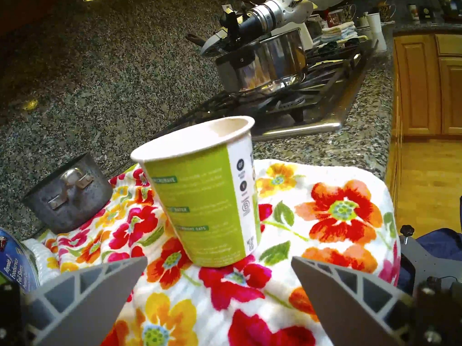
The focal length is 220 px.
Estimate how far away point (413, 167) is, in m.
1.279
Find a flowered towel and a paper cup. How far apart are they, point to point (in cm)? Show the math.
Flowered towel: pixel (229, 344), depth ≈ 12.3 cm
Paper cup: pixel (199, 171), depth ≈ 12.3 cm
Offset in the image plane ≈ 10.2 cm
Depth offset = 12.3 − 12.3 = 0.0 cm
Straight-line distance = √(offset in the image plane² + depth offset²) = √(10.2² + 0.0²) = 10.2 cm
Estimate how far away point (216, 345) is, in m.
0.126
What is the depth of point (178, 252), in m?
0.212
